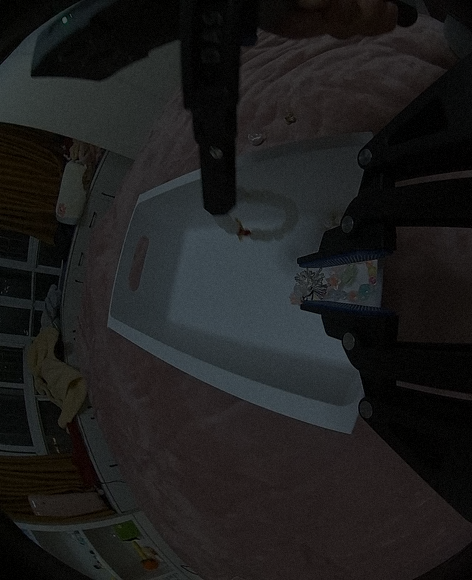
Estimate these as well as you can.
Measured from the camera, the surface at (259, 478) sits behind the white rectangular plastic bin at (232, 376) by 3 inches.
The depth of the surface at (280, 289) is 9 inches.
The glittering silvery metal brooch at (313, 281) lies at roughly 8 inches from the camera.
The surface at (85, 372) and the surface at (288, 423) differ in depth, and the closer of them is the surface at (288, 423).
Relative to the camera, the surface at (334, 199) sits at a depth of 7 inches.
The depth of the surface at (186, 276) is 13 inches.
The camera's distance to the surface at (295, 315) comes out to 9 inches.
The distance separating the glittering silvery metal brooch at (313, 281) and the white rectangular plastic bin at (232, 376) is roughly 5 inches.
